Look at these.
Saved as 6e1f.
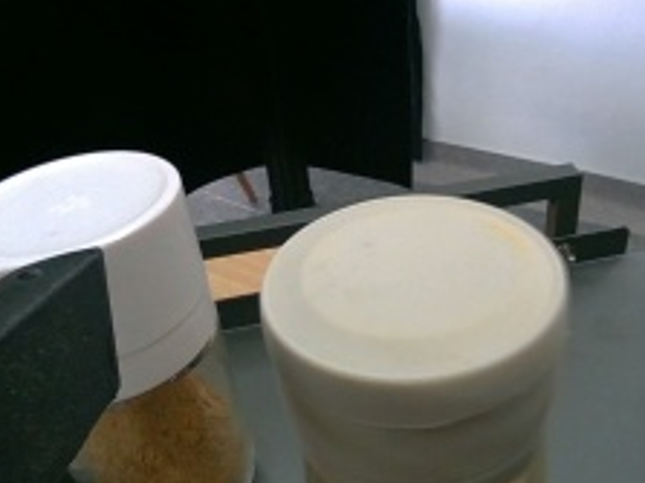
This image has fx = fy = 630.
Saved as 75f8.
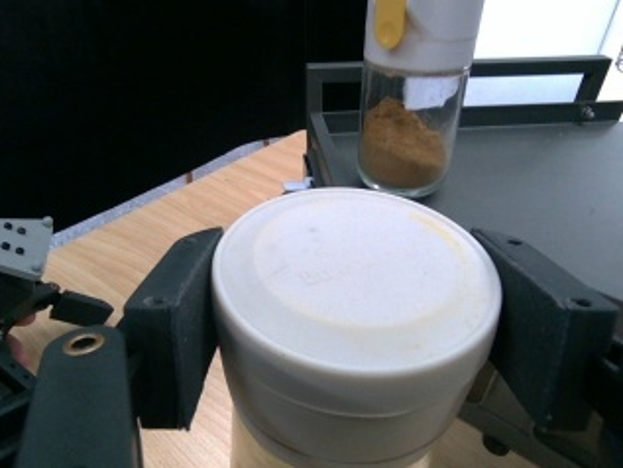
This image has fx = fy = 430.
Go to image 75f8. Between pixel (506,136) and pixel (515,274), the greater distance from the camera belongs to pixel (506,136).
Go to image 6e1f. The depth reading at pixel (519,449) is 10 cm.
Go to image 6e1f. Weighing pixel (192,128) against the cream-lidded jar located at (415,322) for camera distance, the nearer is the cream-lidded jar located at (415,322).
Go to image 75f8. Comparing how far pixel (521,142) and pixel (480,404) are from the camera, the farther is pixel (521,142).
